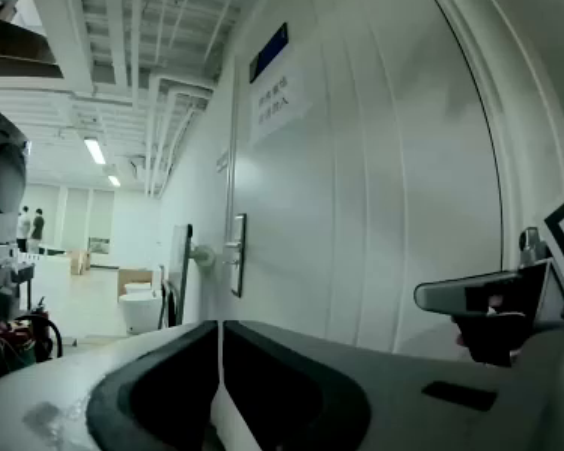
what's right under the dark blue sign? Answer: a pale notice with writing
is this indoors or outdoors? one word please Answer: indoors
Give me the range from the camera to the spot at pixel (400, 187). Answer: Approximately 0.402 m
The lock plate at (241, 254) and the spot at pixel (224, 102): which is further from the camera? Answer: The spot at pixel (224, 102)
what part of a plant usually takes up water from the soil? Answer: the roots
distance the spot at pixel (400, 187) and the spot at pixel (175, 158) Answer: Approximately 3.518 m
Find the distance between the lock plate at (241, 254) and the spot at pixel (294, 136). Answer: Approximately 0.470 m
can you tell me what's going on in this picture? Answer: it's a close, wide-angle view of a big pale door with a metal handle, with dark gripper fingers at the bottom and a bright white room with people in the distance on the left.
